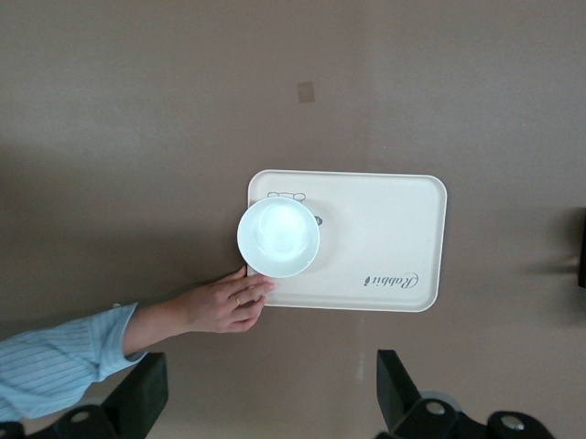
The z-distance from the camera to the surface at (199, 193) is 561mm.
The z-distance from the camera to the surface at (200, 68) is 532mm.
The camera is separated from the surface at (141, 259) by 582mm.
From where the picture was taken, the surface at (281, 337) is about 594mm away.
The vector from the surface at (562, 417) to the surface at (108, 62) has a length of 934mm.
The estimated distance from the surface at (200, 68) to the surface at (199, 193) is 189mm.
